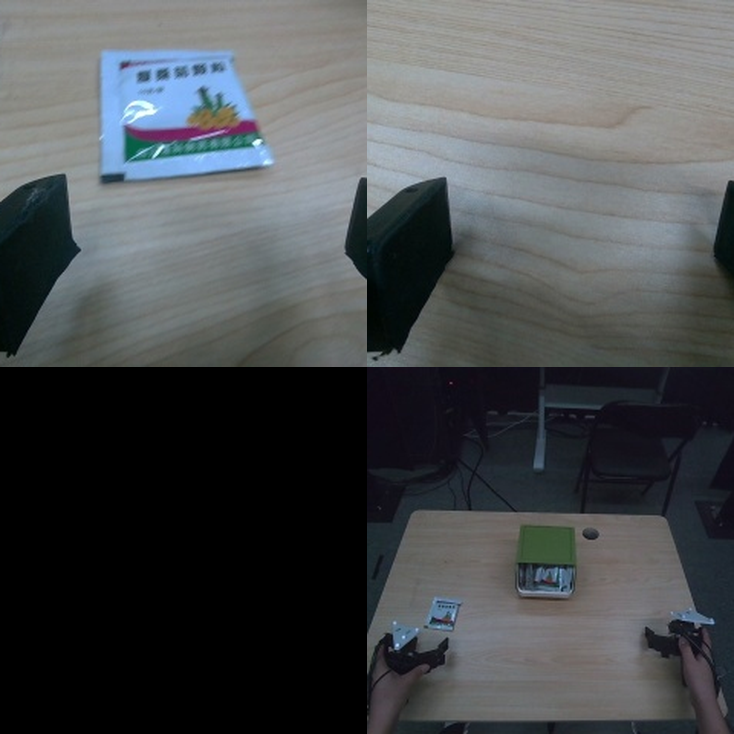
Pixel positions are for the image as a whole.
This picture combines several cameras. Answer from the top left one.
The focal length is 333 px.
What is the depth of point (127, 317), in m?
0.107
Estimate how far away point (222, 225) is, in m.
0.127
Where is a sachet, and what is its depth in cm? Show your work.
Location: (179, 115)
Edge pixels: (101, 116), (254, 116)
Size in the image = 254 - 101 = 153 px
Physical size: about 6.9 cm
Depth = focal length * physical size / size in the image = 333 * 6.9 / 153 = 15.0 cm
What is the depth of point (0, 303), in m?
0.065
